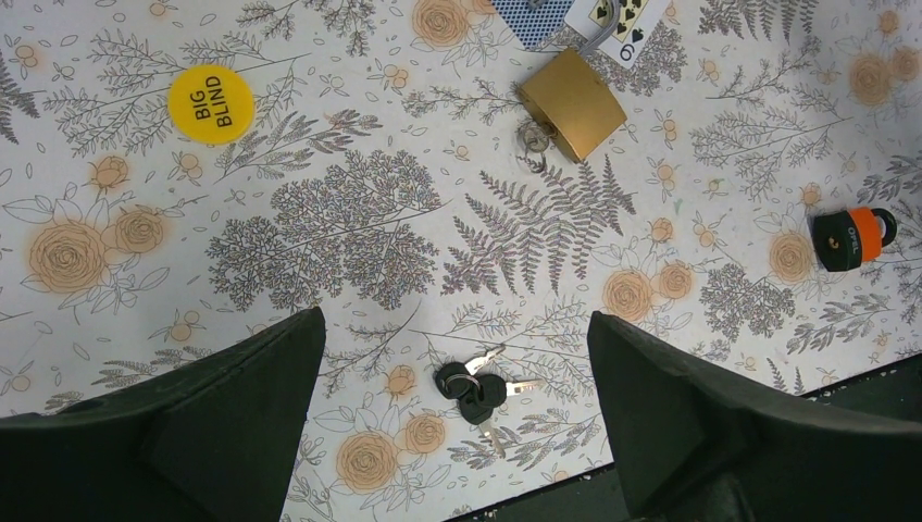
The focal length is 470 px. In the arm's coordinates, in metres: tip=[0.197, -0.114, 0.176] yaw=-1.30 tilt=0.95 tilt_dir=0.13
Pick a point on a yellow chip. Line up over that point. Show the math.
Yellow chip: pixel (209, 98)
Spot straight below the gripper: (411, 309)
Offset right in the image ≈ -0.130 m
Offset up in the image ≈ 0.133 m
Image right, in the arm's axes = (cos(yaw), sin(yaw)) = (cos(-1.30), sin(-1.30)) = (0.267, -0.964)
Image up, in the arm's axes = (-sin(yaw), cos(yaw)) = (0.964, 0.267)
Move = offset right × image right + offset up × image up = -0.130 × (0.267, -0.964) + 0.133 × (0.964, 0.267) = (0.094, 0.161) m
New position = tip + move = (0.197, -0.114) + (0.094, 0.161) = (0.291, 0.047) m
Distance to move = √(0.094² + 0.161²) = 0.186 m
Lined up to begin with (within 0.02 m)? 0.186 ≥ 0.02, so no
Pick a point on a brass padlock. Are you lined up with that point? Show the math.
Brass padlock: pixel (568, 98)
Spot straight below the gripper: (411, 309)
Offset right in the image ≈ 0.103 m
Offset up in the image ≈ 0.145 m
Image right, in the arm's axes = (cos(yaw), sin(yaw)) = (cos(-1.30), sin(-1.30)) = (0.267, -0.964)
Image up, in the arm's axes = (-sin(yaw), cos(yaw)) = (0.964, 0.267)
Move = offset right × image right + offset up × image up = 0.103 × (0.267, -0.964) + 0.145 × (0.964, 0.267) = (0.167, -0.061) m
New position = tip + move = (0.197, -0.114) + (0.167, -0.061) = (0.364, -0.175) m
Distance to move = √(0.167² + (-0.061)²) = 0.178 m
Lined up (within 0.02 m)? 0.178 ≥ 0.02, so no
